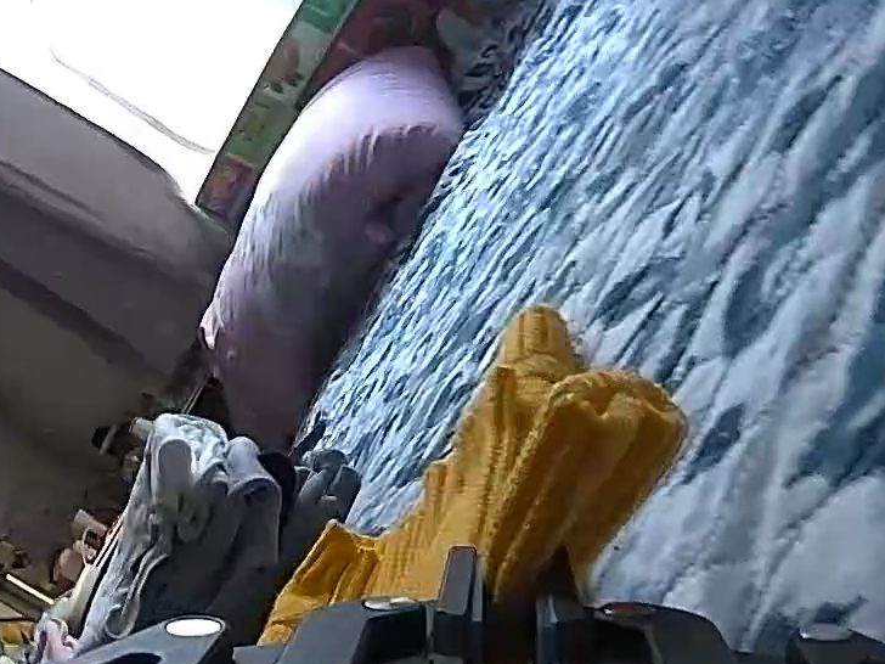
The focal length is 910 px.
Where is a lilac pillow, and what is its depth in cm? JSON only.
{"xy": [336, 223], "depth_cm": 139.4}
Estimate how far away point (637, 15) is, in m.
0.72
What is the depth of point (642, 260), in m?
0.39
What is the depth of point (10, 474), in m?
2.28
